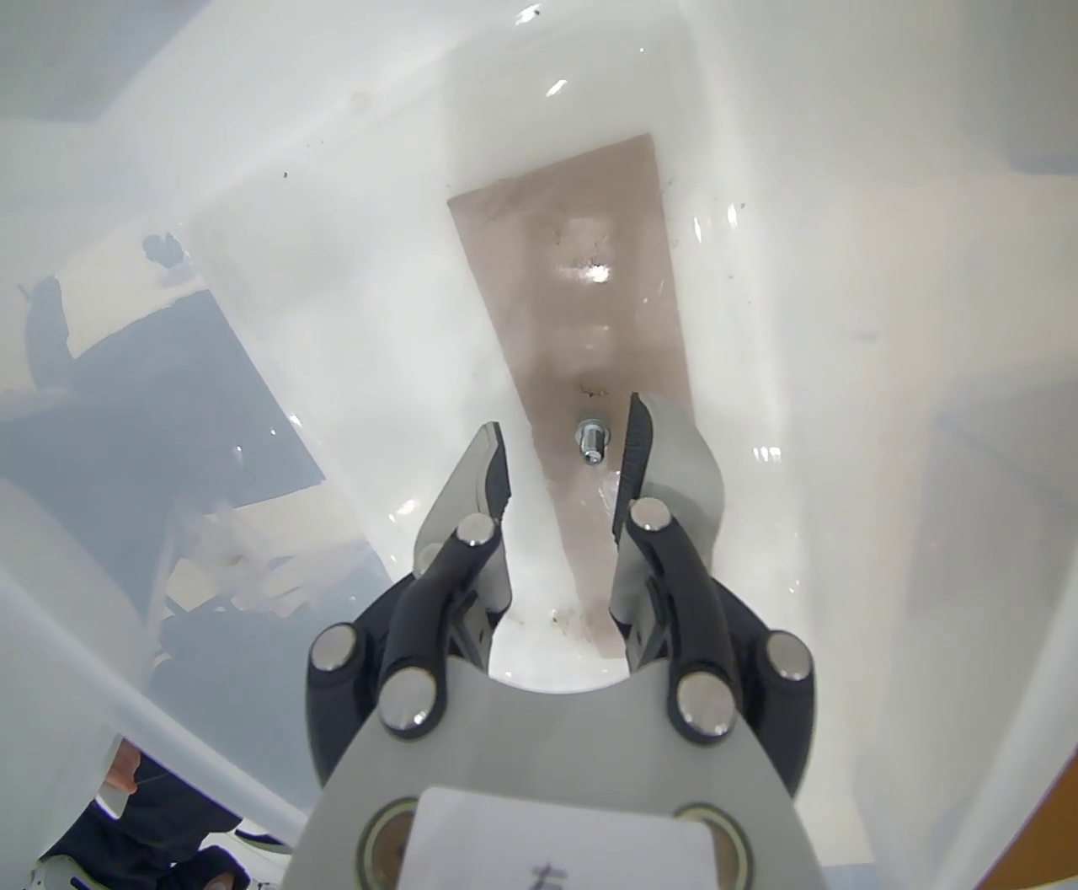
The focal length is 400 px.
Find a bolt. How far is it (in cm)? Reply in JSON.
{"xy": [590, 443], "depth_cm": 14.2}
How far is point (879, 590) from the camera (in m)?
0.170
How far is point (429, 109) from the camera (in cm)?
10.7
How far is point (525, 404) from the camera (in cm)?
14.6
